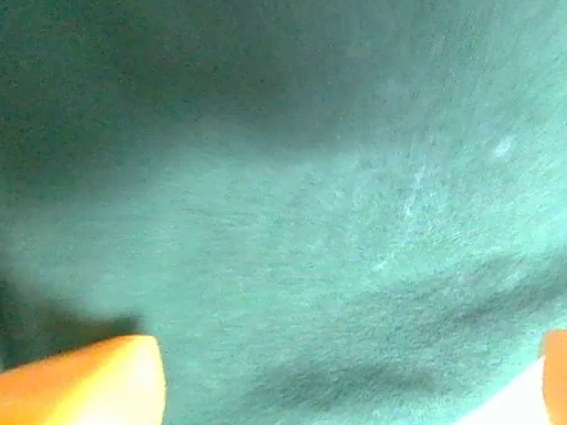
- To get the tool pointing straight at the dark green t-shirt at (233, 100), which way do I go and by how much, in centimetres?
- You point straight at the dark green t-shirt after moving 1.9 centimetres left and 3.5 centimetres up.
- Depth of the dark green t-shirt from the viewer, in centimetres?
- The distance between the lens and the dark green t-shirt is 9.7 centimetres.
